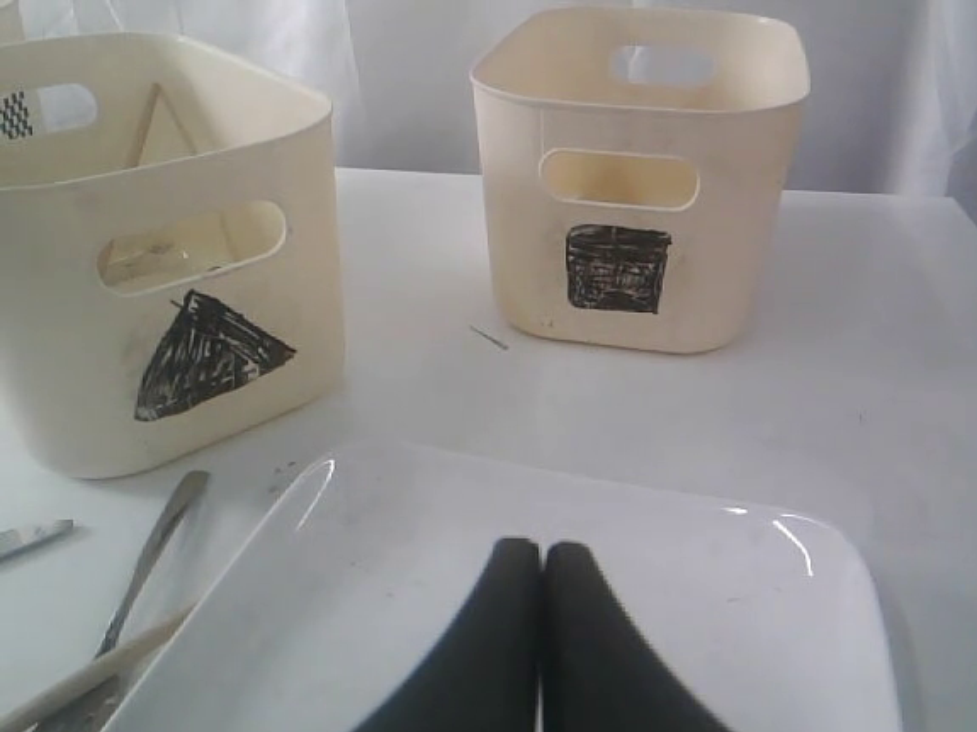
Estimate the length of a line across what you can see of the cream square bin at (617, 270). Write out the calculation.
Actual span ≈ 16.7 cm
Edge pixels: (484, 177), (781, 183)
Span in the image = √((781 − 484)² + (183 − 177)²) = 297 px
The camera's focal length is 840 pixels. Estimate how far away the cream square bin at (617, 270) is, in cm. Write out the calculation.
Distance from the camera = focal length × actual span / span in the image = 840 × 16.7 / 297 = 47.2 cm
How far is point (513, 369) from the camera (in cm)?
51.6
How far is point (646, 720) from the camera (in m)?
0.07
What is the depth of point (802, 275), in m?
0.62
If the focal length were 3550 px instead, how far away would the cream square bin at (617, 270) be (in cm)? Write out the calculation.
Distance from the camera = focal length × actual span / span in the image = 3550 × 16.7 / 297 = 199.6 cm
